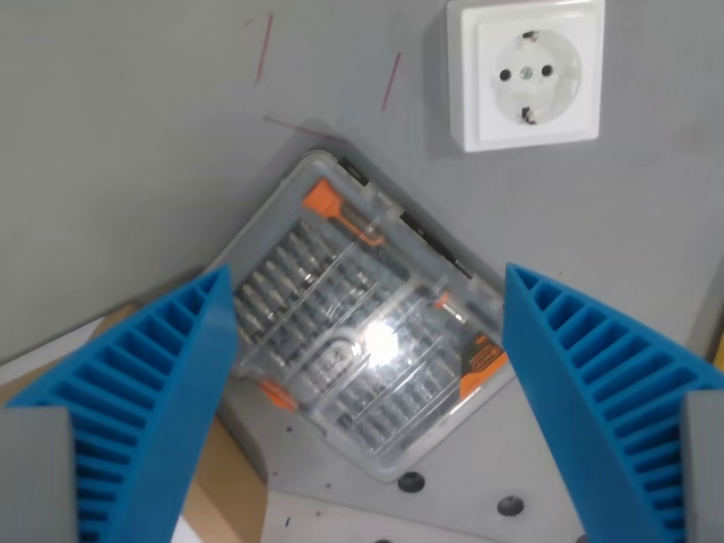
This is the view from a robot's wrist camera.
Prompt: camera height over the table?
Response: 14 inches.

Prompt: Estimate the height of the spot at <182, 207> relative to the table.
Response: 0 inches.

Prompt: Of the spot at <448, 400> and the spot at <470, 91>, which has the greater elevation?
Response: The spot at <470, 91>.

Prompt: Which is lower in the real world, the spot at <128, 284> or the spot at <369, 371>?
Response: The spot at <128, 284>.

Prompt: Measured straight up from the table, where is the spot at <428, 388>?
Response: 1 inch.

